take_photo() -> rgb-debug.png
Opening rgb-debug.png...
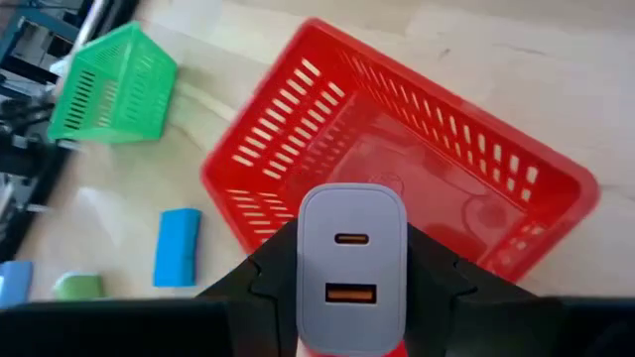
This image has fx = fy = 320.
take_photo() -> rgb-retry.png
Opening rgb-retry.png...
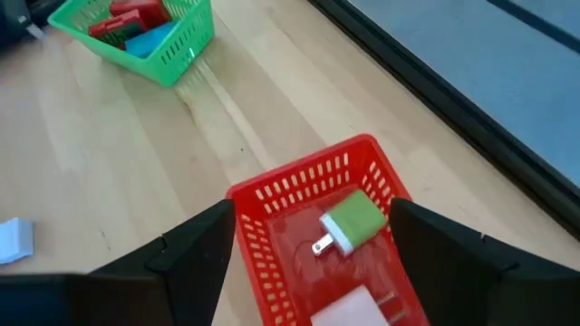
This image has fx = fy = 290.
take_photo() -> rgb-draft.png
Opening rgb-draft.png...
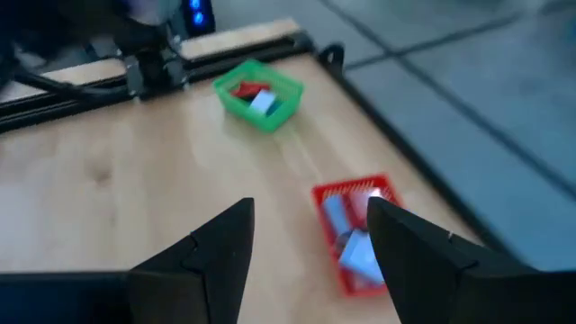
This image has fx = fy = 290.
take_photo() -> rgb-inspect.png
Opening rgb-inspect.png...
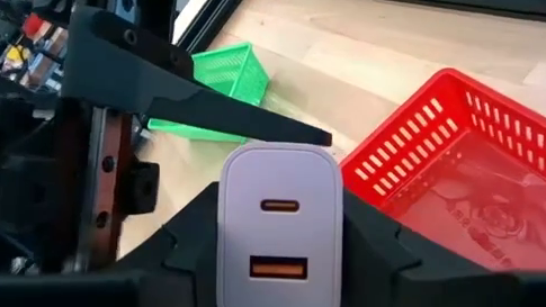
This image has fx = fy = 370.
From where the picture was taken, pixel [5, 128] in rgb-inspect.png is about 11.4 cm away.
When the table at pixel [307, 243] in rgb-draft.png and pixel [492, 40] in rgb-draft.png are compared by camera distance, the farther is pixel [492, 40] in rgb-draft.png.
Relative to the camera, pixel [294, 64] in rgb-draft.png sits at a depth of 70.6 cm.
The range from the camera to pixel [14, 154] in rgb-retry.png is 32.0 cm.
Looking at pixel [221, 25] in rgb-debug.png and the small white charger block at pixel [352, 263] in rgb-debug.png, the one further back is pixel [221, 25] in rgb-debug.png.
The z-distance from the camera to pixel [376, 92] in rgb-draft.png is 196.0 cm.
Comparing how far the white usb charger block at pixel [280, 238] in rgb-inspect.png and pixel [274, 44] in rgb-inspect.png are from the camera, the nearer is the white usb charger block at pixel [280, 238] in rgb-inspect.png.
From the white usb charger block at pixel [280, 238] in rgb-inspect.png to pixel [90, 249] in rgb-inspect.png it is 8.5 cm.
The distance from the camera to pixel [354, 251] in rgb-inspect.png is 7.9 cm.
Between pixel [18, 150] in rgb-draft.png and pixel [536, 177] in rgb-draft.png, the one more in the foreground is pixel [18, 150] in rgb-draft.png.
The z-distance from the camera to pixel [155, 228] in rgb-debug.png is 30.6 cm.
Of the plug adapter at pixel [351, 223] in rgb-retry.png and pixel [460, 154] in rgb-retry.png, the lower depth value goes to the plug adapter at pixel [351, 223] in rgb-retry.png.
